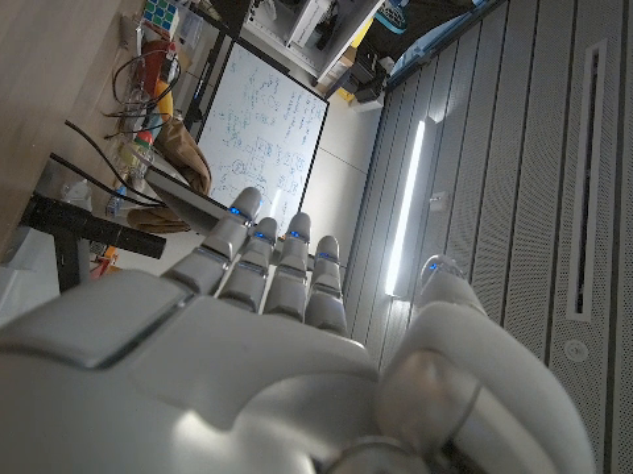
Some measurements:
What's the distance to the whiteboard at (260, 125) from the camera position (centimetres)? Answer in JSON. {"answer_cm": 202.1}
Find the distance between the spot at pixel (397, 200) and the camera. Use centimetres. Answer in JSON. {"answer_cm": 220.6}
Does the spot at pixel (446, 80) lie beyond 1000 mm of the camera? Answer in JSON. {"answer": true}
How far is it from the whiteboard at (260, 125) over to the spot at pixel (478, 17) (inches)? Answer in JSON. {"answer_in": 66.1}
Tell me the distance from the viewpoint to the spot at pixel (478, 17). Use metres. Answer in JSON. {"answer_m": 1.996}
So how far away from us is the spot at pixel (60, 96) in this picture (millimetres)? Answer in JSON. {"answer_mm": 383}
